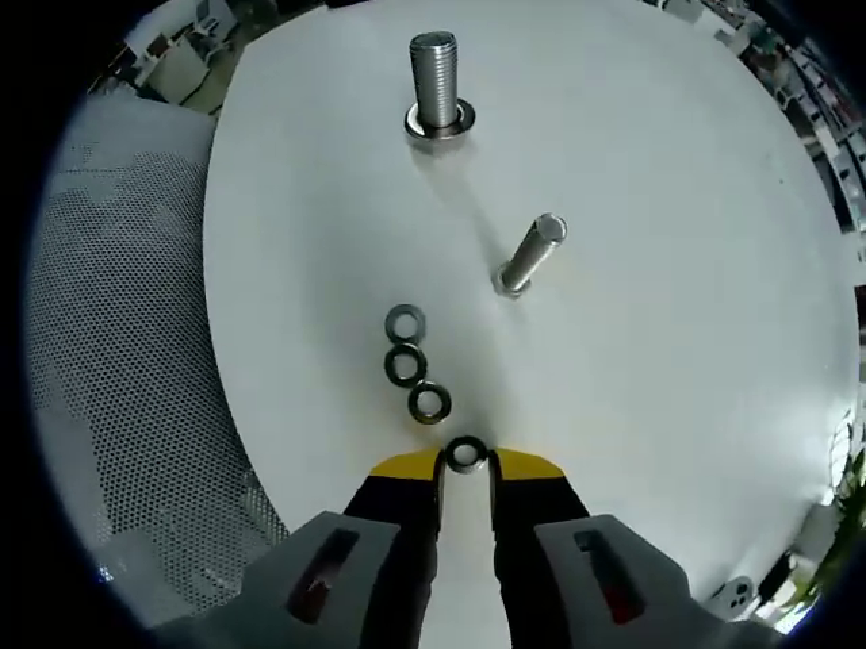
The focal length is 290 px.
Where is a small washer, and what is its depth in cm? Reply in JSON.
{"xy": [425, 386], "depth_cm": 12.3}
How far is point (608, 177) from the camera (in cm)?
13.3
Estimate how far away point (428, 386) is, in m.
0.12
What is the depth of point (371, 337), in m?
0.12
